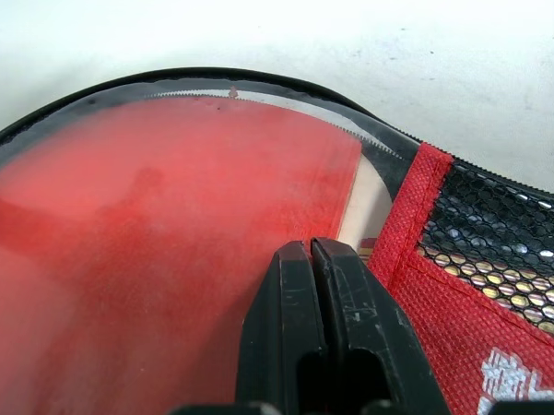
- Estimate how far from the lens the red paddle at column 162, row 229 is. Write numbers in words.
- eleven centimetres
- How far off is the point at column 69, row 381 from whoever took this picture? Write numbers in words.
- nine centimetres
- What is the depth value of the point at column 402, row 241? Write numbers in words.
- eleven centimetres
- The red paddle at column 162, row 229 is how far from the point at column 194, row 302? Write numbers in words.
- three centimetres
